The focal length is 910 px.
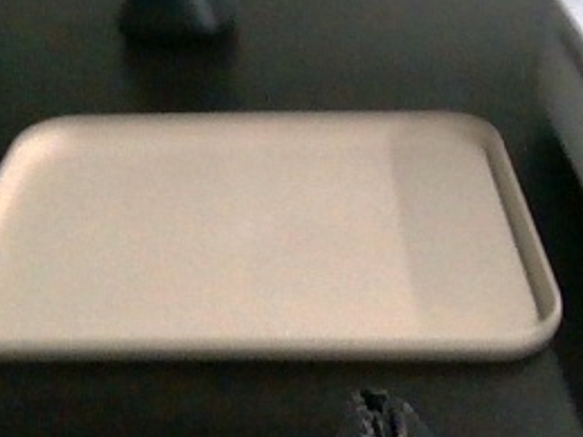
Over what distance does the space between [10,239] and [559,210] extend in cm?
30.4

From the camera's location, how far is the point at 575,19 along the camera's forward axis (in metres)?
0.513

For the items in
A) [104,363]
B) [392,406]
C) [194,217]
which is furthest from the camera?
[194,217]

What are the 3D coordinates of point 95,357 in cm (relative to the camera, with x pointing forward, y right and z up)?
(41.7, -9.0, -6.4)

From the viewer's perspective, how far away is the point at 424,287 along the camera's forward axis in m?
0.446

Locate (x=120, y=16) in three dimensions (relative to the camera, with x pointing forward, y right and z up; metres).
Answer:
(0.731, -0.138, 0.164)

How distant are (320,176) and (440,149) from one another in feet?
0.261

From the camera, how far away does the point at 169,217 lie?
51.1cm

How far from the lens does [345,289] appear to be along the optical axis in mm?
448

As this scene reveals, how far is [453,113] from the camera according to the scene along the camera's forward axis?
60.6 centimetres

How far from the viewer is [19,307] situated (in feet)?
1.462

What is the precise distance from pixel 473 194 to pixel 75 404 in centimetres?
25.3

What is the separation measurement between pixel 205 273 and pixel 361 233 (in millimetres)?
87

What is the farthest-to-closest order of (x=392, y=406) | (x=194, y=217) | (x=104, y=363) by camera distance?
(x=194, y=217), (x=104, y=363), (x=392, y=406)

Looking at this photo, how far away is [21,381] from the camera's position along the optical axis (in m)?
0.406

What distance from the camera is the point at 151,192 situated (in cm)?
53.6

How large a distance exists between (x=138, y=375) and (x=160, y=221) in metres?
0.125

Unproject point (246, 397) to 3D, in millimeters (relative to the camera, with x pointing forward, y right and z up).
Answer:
(392, -19, -77)

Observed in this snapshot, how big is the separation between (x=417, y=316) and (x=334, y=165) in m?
0.150

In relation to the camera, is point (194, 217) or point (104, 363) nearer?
point (104, 363)

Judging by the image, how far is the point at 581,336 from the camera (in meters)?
0.412
